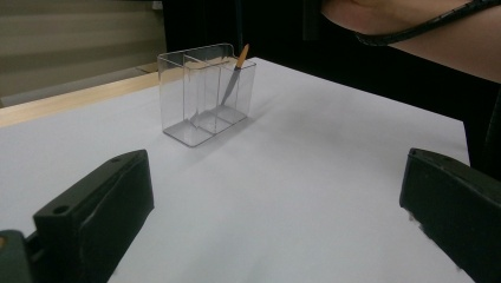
Can you estimate how wide the holder actually is? A rough figure will do.

13 cm.

Let me know the depth of the holder. A rough figure will do.

30 cm.

